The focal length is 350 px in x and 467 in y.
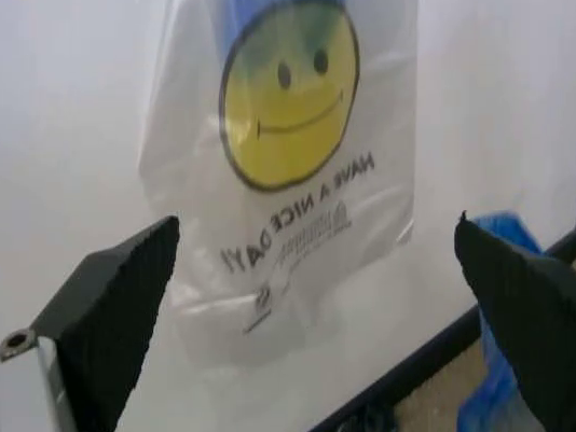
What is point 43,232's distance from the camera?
266 mm

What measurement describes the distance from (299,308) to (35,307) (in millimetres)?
225

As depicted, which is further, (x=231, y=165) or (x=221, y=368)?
(x=221, y=368)

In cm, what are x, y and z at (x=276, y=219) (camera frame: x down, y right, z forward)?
(0.2, -0.9, 31.1)

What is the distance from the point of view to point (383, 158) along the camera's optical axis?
392 millimetres

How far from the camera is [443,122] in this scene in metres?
0.419

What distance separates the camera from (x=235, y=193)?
278mm

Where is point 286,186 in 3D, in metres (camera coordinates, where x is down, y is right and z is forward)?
(-0.019, -0.001, 0.307)

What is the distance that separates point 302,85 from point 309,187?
0.073 meters

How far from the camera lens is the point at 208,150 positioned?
0.901 feet

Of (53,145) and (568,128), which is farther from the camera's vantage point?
(568,128)

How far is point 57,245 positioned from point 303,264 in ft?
0.716

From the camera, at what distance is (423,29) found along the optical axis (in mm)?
371

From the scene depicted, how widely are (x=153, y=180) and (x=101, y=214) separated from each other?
1.80 inches

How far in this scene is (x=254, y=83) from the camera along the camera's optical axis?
26.9 centimetres

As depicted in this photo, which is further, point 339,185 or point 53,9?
point 339,185

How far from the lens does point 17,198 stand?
25.4cm

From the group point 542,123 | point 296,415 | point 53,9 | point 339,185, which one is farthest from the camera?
point 542,123

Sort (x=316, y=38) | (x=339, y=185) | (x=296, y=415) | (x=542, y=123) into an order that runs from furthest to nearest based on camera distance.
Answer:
(x=542, y=123), (x=296, y=415), (x=339, y=185), (x=316, y=38)

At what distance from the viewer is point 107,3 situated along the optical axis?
0.815 feet

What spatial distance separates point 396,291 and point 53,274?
38.1 cm

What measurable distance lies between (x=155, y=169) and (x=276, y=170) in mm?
99

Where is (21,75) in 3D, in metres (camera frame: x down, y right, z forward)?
(-0.072, -0.182, 0.238)
